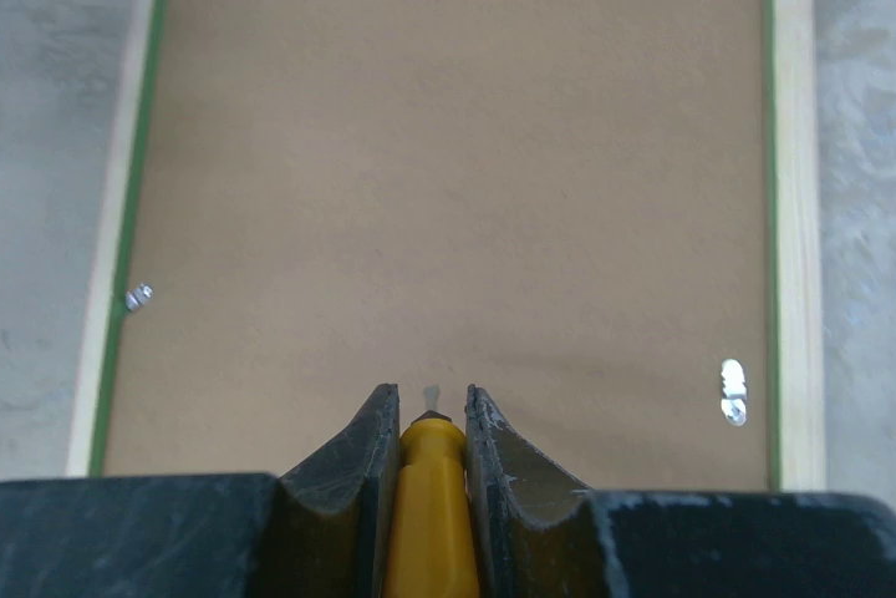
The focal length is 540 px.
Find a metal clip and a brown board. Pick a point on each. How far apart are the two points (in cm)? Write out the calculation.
Metal clip: at (734, 391), depth ≈ 22.3 cm
Brown board: at (453, 208), depth ≈ 25.1 cm
Gap across the image ≈ 14.2 cm
Depth gap = 25.1 - 22.3 = 2.8 cm
Distance = sqrt(gap across the image^2 + depth gap^2) = sqrt(14.2^2 + 2.8^2) = 14.5 cm
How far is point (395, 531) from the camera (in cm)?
9.8
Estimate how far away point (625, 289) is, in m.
0.237
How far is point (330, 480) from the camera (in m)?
0.081
